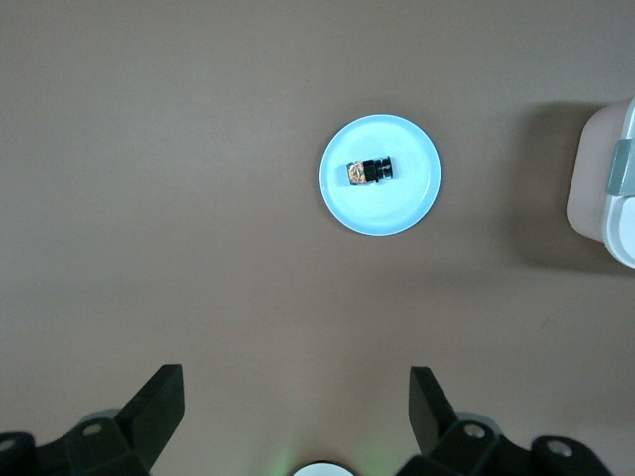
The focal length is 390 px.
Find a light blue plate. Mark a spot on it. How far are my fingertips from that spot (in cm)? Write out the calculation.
Where the fingertips would meet: pixel (296, 387), depth ≈ 16.4 cm
Light blue plate: pixel (382, 208), depth ≈ 61.5 cm
Forward = object depth − fingertip depth = 61.5 − 16.4 = 45.1 cm
Right of the fingertips ≈ 10.9 cm
Down from the fingertips ≈ -11.6 cm
Straight-line distance = √(forward² + right² + down²) = √(45.1² + 10.9² + (-11.6)²) = 47.8 cm
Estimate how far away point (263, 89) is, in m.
0.60
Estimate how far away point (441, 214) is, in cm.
61.7
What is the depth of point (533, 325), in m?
0.64
